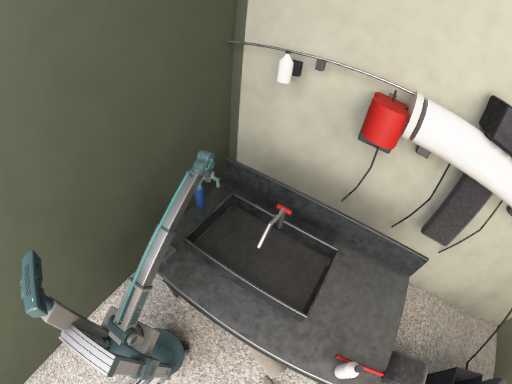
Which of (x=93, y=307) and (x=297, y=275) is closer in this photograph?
(x=297, y=275)

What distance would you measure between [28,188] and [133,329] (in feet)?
3.358

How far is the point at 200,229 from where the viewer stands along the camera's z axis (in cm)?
149.0

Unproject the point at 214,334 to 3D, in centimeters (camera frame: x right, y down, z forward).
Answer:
(-38.1, 130.8, 174.0)

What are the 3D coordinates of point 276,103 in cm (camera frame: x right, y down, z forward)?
(19.4, -83.9, 200.0)

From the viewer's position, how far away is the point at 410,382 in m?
1.061

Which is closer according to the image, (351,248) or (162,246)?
(162,246)

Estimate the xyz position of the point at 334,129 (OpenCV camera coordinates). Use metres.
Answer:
(0.690, -0.549, 1.830)

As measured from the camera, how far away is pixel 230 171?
187.0cm

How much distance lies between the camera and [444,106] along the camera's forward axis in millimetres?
1155

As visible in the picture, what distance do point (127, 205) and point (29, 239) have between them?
89.0 cm

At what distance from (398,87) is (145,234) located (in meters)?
2.521

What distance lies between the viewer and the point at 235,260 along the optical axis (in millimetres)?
1411

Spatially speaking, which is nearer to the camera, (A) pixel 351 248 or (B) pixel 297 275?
(B) pixel 297 275

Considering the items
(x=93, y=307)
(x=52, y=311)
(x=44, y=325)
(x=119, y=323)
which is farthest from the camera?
(x=93, y=307)

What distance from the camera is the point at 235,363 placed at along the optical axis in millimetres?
1558

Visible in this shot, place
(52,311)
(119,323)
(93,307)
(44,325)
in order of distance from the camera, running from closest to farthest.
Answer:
1. (52,311)
2. (119,323)
3. (44,325)
4. (93,307)

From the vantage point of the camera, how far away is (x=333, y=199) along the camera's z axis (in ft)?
7.420

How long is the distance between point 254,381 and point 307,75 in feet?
8.760

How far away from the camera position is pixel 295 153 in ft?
7.262

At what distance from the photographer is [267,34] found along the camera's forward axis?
1.617 meters

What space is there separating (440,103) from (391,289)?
4.678 ft

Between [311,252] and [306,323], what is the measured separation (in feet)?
1.678
